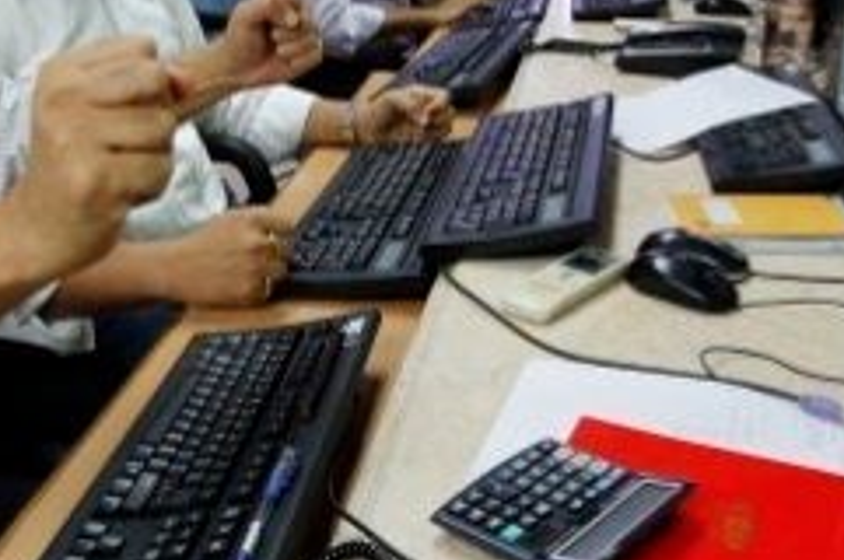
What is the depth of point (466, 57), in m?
2.279
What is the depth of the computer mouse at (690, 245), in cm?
132.9
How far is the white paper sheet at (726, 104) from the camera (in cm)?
186.9
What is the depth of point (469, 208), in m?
1.468
